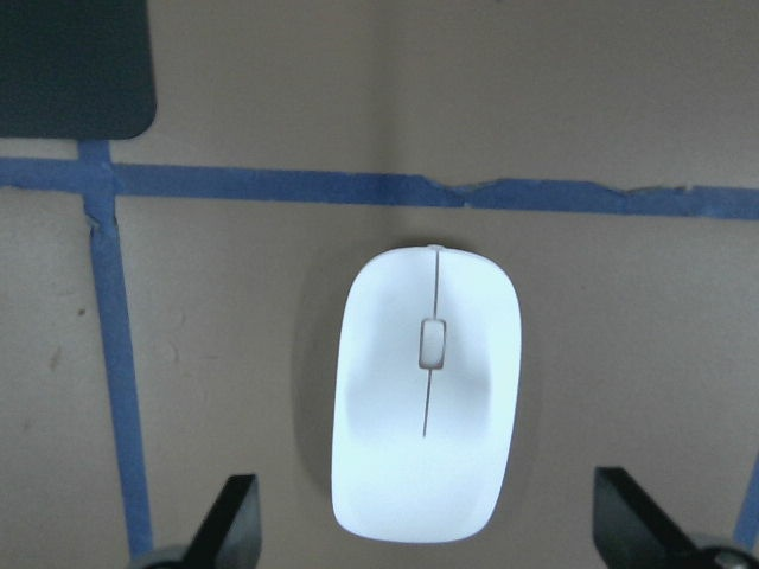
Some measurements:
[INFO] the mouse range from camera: 17.0 cm
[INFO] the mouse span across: 5.7 cm
